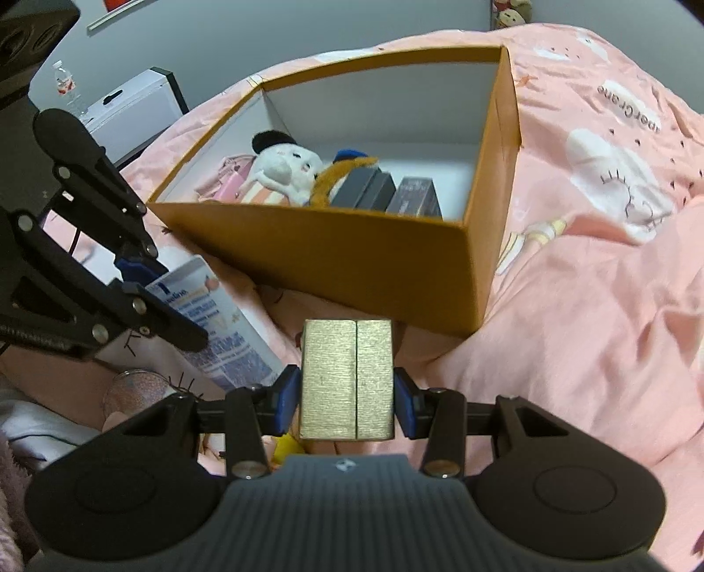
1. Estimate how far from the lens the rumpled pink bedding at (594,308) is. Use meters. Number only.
0.162
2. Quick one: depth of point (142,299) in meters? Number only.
0.125
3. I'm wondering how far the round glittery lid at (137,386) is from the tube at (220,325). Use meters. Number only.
0.119
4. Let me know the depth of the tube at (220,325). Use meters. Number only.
0.169
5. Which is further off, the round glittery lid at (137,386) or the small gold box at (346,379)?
round glittery lid
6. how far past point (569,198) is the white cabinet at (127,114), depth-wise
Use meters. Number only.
0.338
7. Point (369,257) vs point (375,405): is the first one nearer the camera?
No.
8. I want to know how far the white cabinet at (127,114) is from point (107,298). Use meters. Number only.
0.791
